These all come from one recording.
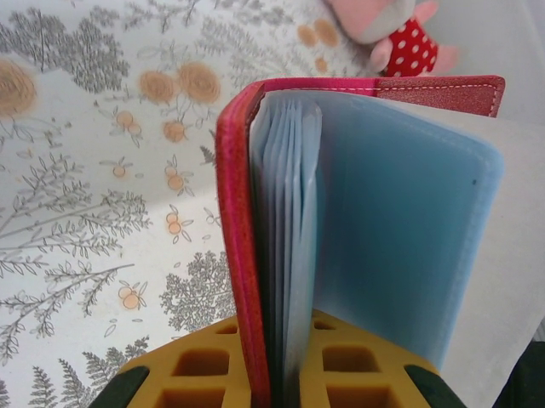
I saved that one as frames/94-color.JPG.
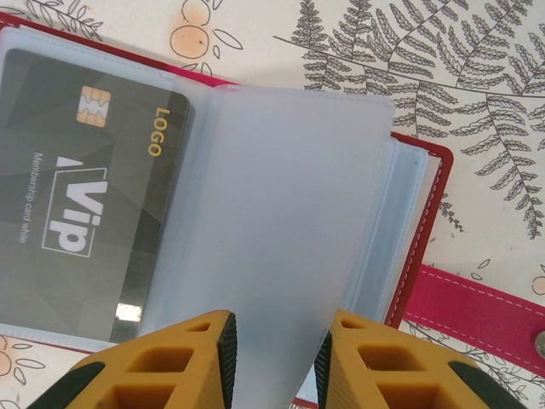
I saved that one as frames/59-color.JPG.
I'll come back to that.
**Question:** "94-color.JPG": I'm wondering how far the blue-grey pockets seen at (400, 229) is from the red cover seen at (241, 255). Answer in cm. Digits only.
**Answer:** 5.0

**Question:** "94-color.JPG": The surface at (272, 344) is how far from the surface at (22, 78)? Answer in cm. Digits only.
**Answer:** 25.5

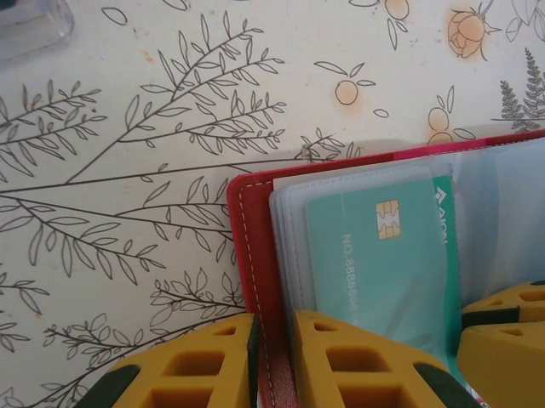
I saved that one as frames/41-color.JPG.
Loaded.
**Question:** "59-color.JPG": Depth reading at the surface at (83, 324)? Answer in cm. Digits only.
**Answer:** 11.1

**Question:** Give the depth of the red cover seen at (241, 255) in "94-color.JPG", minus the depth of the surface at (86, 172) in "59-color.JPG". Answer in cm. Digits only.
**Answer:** -5.1

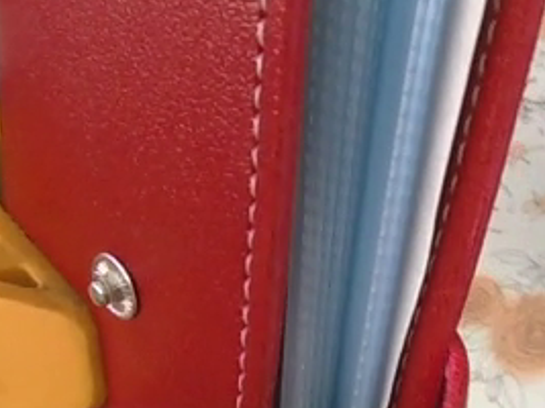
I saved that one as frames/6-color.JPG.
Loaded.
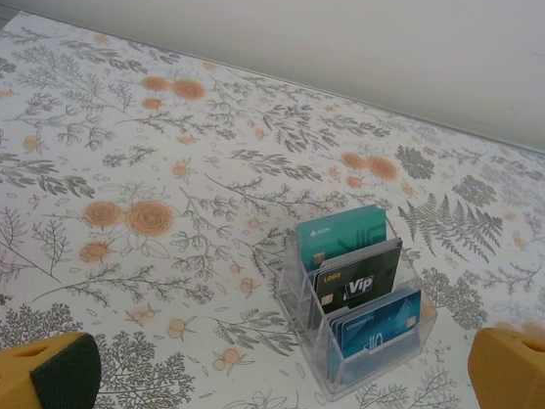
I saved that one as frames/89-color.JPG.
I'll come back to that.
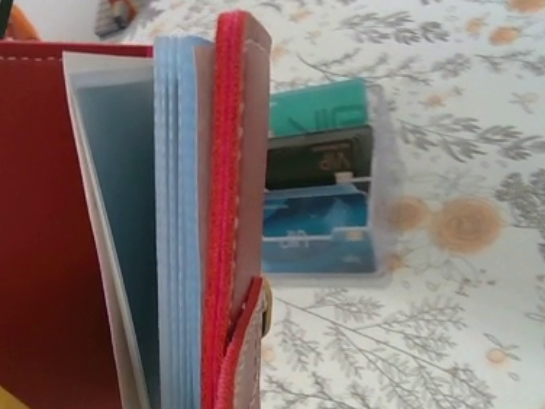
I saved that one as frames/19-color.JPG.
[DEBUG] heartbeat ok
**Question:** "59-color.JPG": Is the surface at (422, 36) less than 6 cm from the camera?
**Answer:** no

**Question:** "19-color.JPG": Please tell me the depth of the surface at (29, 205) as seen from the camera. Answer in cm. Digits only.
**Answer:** 11.6

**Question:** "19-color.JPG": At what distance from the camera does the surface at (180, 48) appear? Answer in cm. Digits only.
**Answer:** 7.3

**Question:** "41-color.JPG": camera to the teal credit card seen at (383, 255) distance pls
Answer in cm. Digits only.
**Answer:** 10.1

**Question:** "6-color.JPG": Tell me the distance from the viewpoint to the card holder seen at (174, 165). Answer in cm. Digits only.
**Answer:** 8.6

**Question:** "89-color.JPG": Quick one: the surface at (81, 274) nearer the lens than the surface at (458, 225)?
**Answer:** yes

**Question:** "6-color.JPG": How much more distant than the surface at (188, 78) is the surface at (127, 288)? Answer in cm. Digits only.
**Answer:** 2.0

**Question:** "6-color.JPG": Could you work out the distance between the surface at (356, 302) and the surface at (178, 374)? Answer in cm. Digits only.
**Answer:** 2.7

